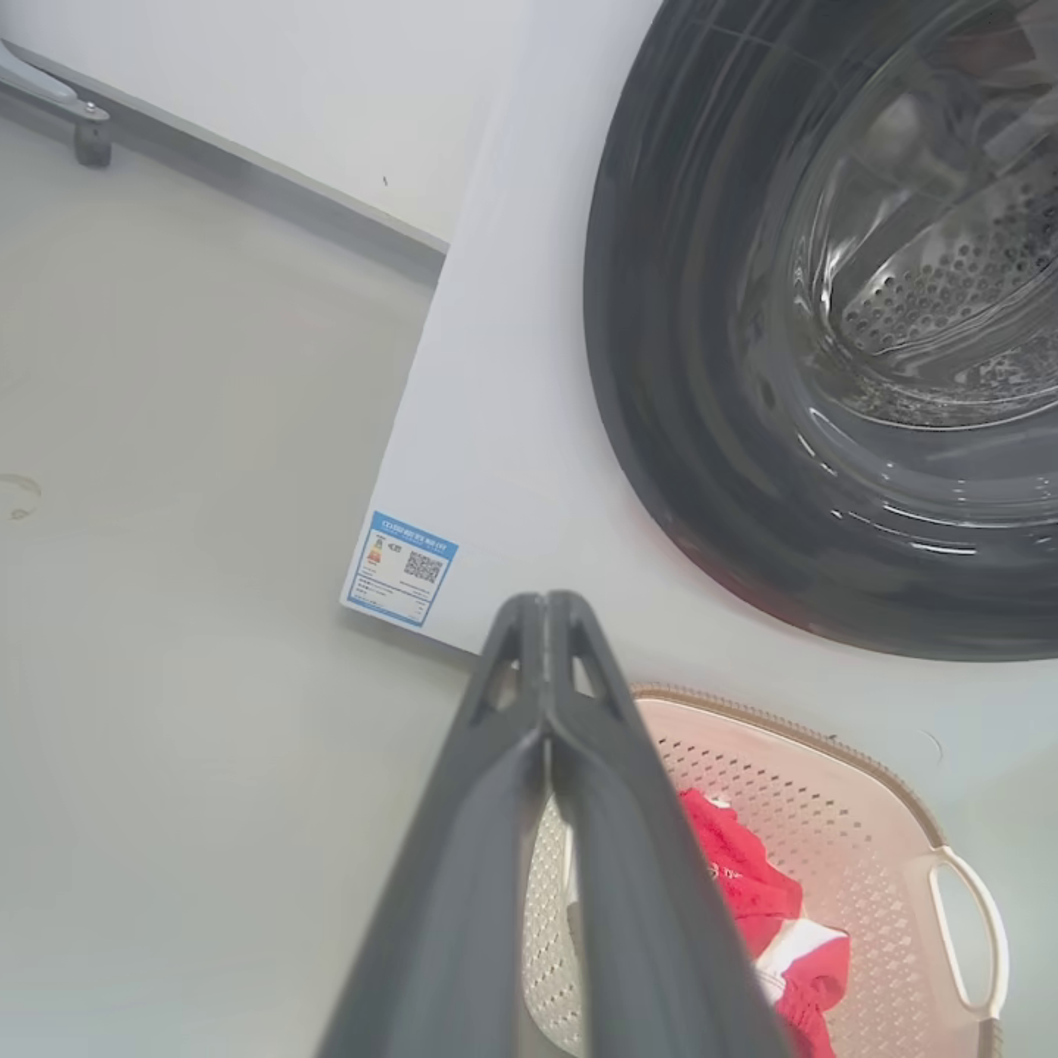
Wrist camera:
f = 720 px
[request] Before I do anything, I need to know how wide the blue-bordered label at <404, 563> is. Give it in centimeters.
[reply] 6.5 centimeters
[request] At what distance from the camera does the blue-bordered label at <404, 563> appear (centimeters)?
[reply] 56.2 centimeters
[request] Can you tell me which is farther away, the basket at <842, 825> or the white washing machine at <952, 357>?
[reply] the basket
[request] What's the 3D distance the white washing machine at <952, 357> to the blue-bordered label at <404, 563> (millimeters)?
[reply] 399 millimeters
